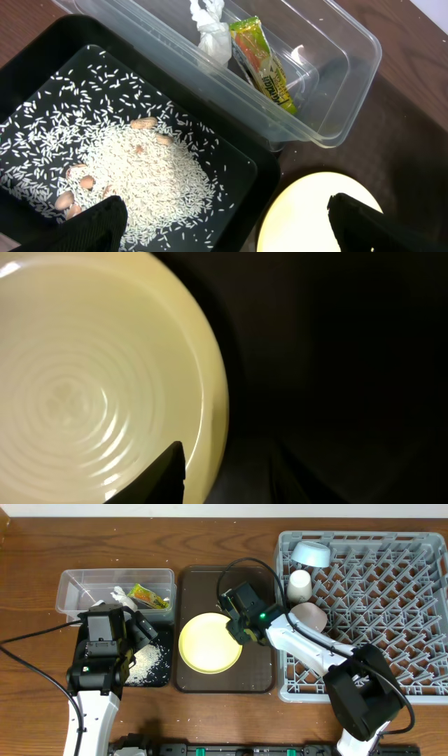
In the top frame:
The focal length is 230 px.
Only counting the approach direction, the black bin seen at <241, 203> is forward of the fingertip plane by 0.13 m.
Only counting the approach direction, the rice seen at <133, 168> is forward of the fingertip plane by 0.13 m.
Only counting the approach direction, the tissue seen at <209, 35> is forward of the fingertip plane by 0.20 m.
Depth aside, aligning with the tissue seen at <209, 35> needs a move of 0.02 m left and 0.05 m up.
Laterally, the black bin seen at <241, 203> lies away from the gripper tips by 0.02 m right.
Lining my fingers up with the rice seen at <133, 168> takes a sideways move of 0.10 m left.
